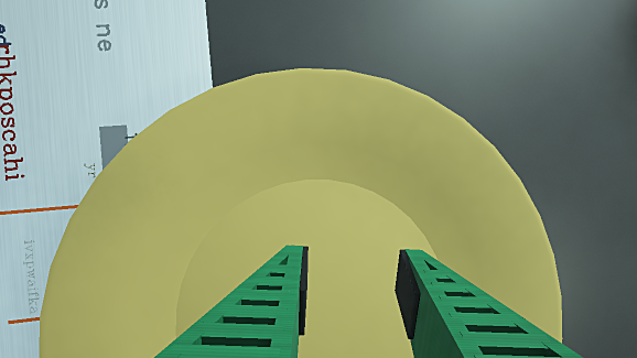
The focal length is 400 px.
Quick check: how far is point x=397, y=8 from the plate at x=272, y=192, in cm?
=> Between point x=397, y=8 and the plate at x=272, y=192, the distance is 13.0 centimeters.
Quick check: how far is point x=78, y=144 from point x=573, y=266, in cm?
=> Between point x=78, y=144 and point x=573, y=266, the distance is 29.1 centimeters.
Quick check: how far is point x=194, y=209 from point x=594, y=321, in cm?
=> Between point x=194, y=209 and point x=594, y=321, the distance is 24.7 centimeters.
